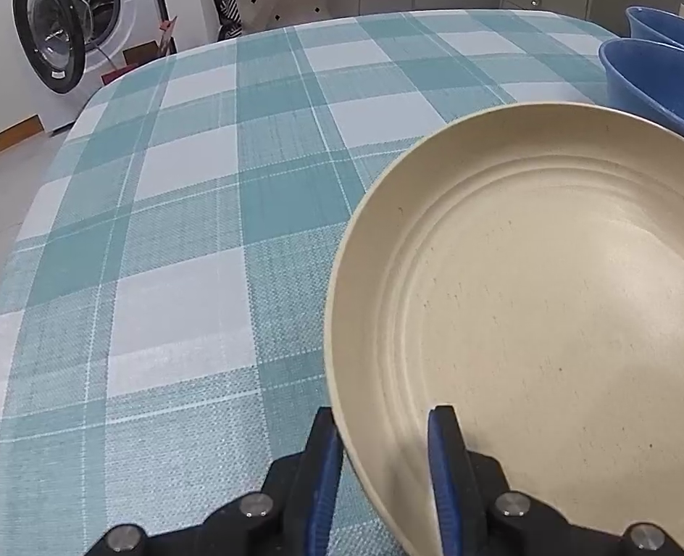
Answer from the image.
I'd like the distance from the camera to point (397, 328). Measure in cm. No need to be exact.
14 cm

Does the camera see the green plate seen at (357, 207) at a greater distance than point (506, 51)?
I can't spot any green plate.

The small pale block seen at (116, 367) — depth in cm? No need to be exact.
I don't see a small pale block.

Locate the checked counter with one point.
(161, 229)

